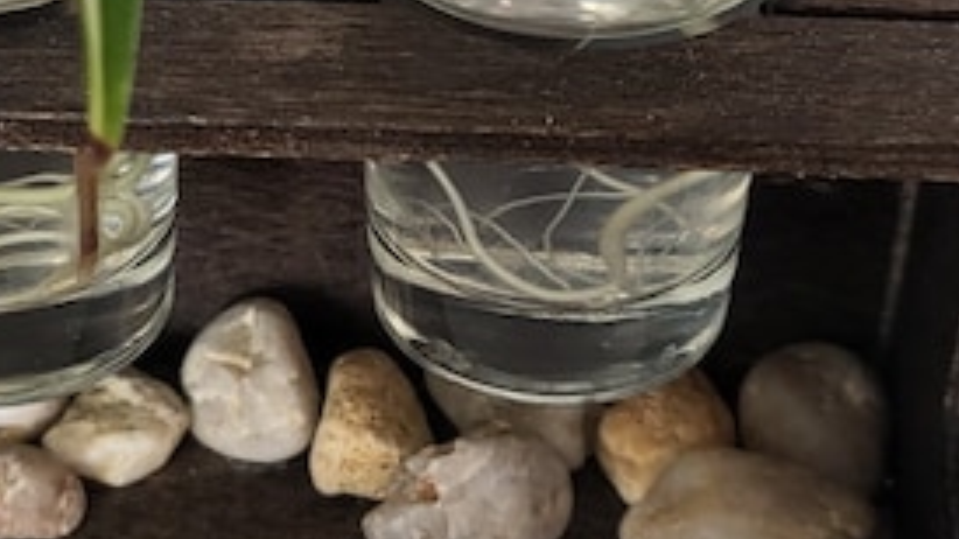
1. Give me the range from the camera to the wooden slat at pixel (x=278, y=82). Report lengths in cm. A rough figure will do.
Approximately 52 cm
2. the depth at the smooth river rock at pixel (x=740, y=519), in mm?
Approximately 602 mm
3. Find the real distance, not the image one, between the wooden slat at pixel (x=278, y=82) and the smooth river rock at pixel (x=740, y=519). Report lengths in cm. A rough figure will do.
Approximately 13 cm
